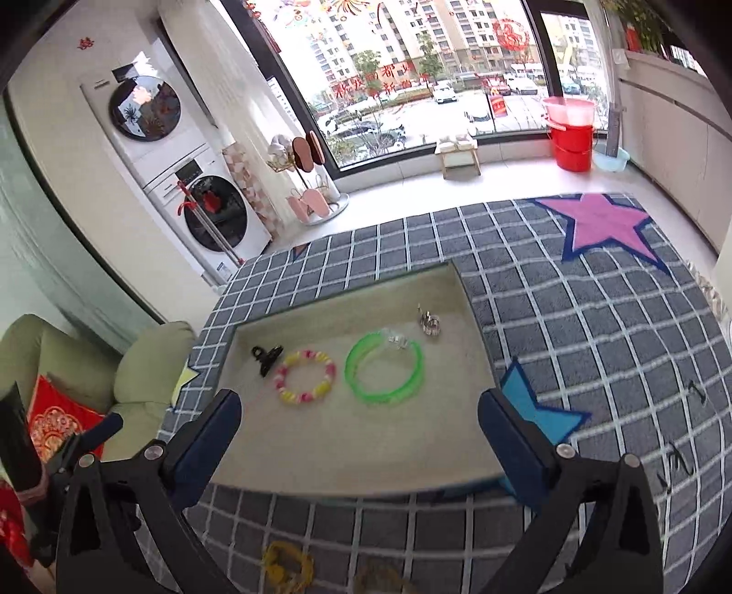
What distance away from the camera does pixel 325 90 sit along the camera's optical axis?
1464 mm

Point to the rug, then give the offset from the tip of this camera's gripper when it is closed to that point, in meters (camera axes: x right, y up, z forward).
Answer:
(572, 329), offset (0.196, 0.020, 0.075)

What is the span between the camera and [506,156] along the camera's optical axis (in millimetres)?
1493

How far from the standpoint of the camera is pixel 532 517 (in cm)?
12.7

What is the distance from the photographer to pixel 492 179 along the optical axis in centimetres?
142.7

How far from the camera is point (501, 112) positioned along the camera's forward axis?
1333 millimetres

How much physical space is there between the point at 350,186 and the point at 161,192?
4.400ft

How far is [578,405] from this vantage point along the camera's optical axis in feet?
0.54

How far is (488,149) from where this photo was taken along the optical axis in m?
1.50

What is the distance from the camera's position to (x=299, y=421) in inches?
10.10

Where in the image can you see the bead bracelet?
[304, 377]

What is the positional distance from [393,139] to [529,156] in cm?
96.5

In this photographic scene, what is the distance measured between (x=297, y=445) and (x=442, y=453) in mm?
133

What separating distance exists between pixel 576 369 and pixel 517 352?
2.31 inches

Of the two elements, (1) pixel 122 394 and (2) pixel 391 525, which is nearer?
(2) pixel 391 525

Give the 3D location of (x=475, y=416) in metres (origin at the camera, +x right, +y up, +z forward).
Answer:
(0.093, -0.083, 0.198)

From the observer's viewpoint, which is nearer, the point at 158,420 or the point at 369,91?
the point at 158,420

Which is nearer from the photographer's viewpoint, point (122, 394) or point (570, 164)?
point (122, 394)

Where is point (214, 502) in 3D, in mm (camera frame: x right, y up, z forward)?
(-156, -207, 223)
